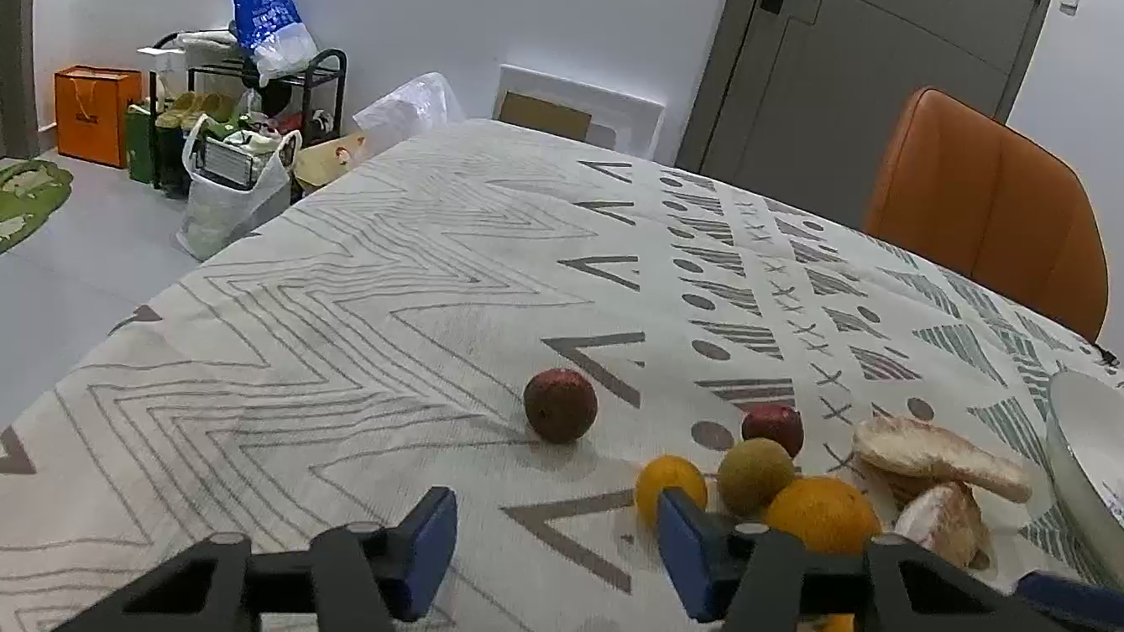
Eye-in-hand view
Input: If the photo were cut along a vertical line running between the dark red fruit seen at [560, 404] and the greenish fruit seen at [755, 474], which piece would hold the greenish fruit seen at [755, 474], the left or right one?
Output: right
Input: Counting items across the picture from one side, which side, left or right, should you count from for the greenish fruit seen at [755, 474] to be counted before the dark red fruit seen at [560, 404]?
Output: right
